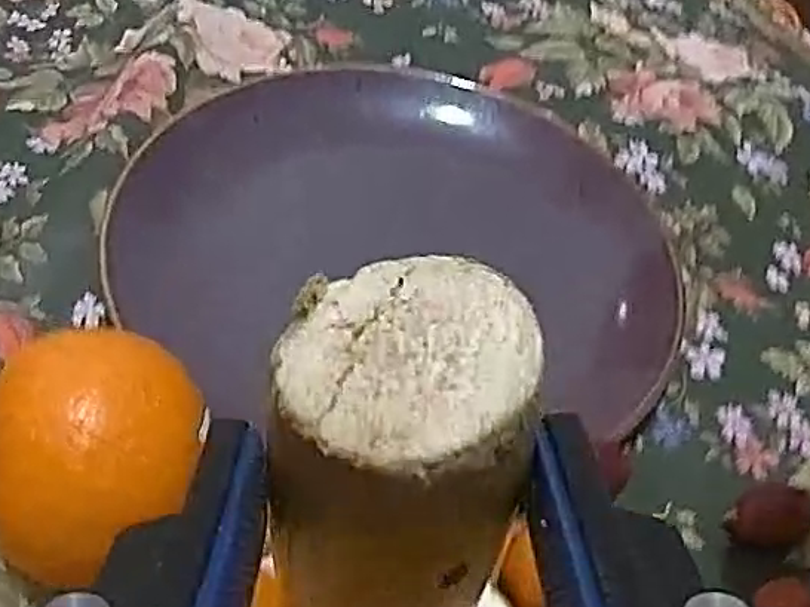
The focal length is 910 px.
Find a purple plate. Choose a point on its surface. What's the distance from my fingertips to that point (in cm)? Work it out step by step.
Where the fingertips would meet: at (401, 450), depth ≈ 13.1 cm
Purple plate: at (295, 175), depth ≈ 33.8 cm
Ahead = object depth - fingertip depth = 33.8 - 13.1 = 20.7 cm
Right of the fingertips ≈ -3.9 cm
Down from the fingertips ≈ -4.8 cm
Total distance = √(ahead² + right² + down²) = √(20.7² + (-3.9)² + (-4.8)²) = 21.6 cm
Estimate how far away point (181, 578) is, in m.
0.085
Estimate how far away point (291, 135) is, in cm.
34.9
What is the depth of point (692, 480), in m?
0.264
